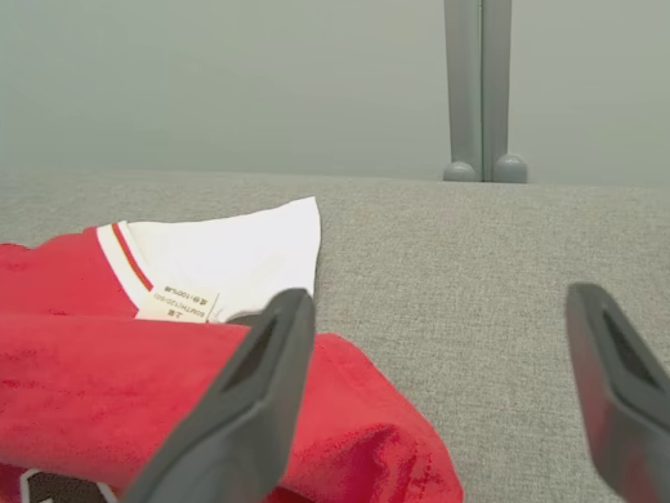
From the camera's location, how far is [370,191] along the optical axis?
438 millimetres

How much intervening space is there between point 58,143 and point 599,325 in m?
0.913

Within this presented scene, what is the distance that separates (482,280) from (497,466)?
0.114 metres

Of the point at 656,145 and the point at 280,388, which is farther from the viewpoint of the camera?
the point at 656,145

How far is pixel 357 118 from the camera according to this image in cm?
74.1

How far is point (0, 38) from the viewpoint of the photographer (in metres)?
0.829

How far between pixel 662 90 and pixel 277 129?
0.436 m

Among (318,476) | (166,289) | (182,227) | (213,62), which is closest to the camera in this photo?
(318,476)

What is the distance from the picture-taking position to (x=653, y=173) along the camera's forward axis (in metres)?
0.679

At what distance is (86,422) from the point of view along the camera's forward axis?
0.200 metres

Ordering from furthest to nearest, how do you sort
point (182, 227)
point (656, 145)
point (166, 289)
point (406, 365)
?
point (656, 145) > point (182, 227) > point (166, 289) > point (406, 365)

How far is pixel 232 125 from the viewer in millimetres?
798

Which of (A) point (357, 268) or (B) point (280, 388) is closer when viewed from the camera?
(B) point (280, 388)

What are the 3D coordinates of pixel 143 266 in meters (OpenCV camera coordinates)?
(-0.099, 0.008, 0.351)

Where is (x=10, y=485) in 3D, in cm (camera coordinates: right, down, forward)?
(-10.6, 7.8, 22.4)

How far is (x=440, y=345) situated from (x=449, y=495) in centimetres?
11.1

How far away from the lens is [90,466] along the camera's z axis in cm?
19.7

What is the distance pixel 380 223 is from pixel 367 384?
0.192m

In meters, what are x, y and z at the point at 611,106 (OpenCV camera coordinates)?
(0.298, -0.157, 0.656)

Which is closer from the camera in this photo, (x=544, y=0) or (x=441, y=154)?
(x=544, y=0)

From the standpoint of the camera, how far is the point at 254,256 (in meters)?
0.354

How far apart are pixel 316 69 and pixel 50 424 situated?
1.919 ft

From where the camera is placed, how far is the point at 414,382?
0.264 m
